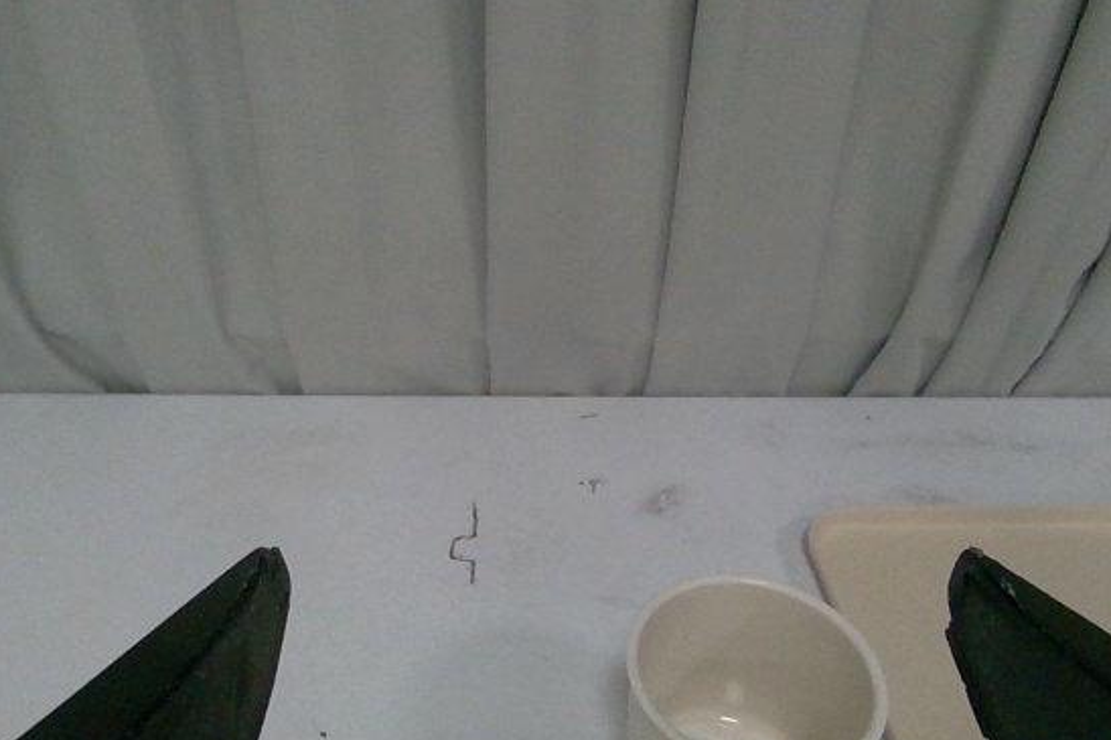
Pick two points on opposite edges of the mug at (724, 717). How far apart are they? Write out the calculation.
Actual size ~ 9.1 cm
Endpoints: (627, 717), (886, 717)
Size in pixels = 886 - 627 = 259 px
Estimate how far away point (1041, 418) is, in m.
0.608
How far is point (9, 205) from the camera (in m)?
0.528
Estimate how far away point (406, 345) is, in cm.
58.9
